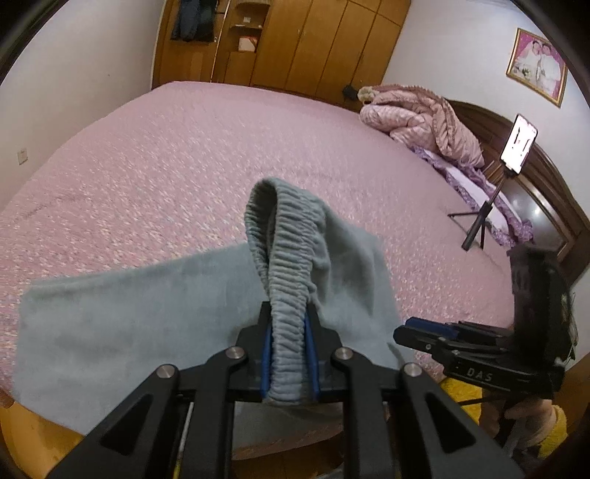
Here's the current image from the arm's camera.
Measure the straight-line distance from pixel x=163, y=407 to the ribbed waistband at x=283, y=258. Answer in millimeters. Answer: 87mm
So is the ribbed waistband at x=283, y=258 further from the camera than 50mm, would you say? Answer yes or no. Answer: Yes
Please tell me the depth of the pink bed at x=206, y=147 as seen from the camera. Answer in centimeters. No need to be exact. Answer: 37cm
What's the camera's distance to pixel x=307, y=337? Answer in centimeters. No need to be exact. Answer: 9cm
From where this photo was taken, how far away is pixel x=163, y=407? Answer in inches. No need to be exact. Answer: 2in
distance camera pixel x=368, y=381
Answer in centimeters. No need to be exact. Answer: 6cm
